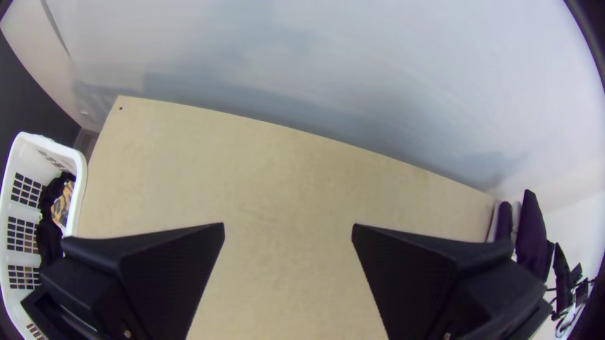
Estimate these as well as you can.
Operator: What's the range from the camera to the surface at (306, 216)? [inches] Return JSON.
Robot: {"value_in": 12}
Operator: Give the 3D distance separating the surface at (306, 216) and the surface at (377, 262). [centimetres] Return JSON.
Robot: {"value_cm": 22}
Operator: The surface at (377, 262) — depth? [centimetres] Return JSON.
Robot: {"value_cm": 8}
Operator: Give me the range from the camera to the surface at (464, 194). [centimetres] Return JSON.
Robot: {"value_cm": 39}
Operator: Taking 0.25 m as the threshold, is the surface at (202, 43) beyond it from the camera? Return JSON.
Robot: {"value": true}
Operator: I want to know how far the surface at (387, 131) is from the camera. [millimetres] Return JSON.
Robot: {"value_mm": 485}
